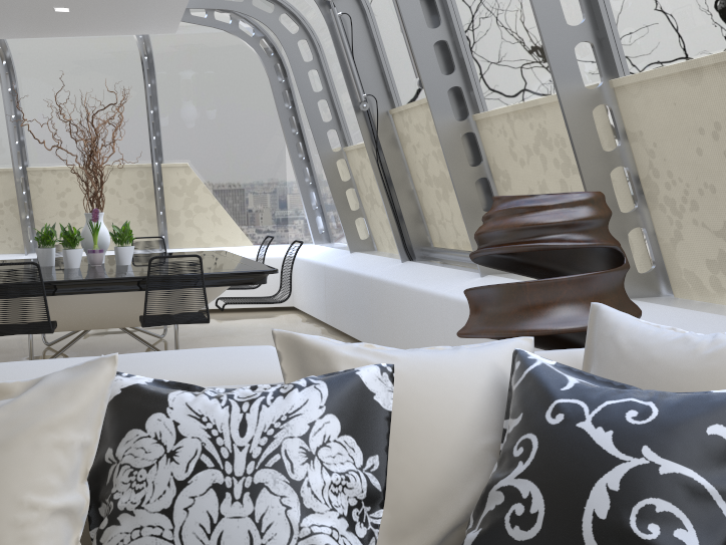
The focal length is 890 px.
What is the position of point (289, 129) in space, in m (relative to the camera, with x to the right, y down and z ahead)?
(-0.83, -1.60, 9.88)

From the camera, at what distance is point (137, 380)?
1.68 m

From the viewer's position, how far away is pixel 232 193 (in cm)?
1031

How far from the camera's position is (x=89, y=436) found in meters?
1.54

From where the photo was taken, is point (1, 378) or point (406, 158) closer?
point (1, 378)

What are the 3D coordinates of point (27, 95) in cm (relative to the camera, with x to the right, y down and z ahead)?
(-377, -198, 979)

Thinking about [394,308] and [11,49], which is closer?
[394,308]

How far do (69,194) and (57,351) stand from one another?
9.94 feet

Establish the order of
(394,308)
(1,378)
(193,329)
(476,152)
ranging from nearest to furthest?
(1,378) → (476,152) → (394,308) → (193,329)

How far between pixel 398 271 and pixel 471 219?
4.37ft

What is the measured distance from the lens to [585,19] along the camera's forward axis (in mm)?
4010

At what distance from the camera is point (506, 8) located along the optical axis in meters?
4.79

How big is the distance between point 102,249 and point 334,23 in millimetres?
2619

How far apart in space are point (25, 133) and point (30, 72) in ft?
2.32

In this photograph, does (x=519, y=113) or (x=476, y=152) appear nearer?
(x=519, y=113)

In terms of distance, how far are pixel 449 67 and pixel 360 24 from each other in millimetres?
1487

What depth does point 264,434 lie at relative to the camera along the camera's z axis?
154cm

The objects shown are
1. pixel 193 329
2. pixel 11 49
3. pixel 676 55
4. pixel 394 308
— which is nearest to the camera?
pixel 676 55

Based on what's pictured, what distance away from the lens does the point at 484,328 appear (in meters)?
3.19

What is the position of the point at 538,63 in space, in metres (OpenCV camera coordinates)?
(0.93, -1.10, 4.68)

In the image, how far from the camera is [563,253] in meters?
3.58

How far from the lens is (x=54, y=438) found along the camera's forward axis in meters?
1.48

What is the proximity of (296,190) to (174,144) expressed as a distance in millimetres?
1491
